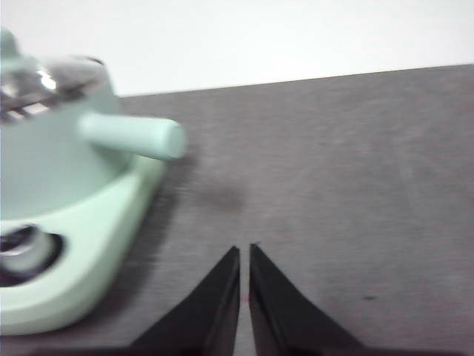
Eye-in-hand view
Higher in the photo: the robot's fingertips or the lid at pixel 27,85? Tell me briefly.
The lid at pixel 27,85 is higher in the photo.
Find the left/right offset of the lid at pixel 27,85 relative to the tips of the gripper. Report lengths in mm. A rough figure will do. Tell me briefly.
About 187 mm left, I think.
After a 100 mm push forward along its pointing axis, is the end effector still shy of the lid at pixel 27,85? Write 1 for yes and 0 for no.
1
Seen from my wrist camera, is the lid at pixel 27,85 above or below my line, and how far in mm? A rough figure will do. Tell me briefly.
Should be 41 mm up.
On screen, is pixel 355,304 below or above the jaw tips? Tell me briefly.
In the picture, pixel 355,304 is below the jaw tips.
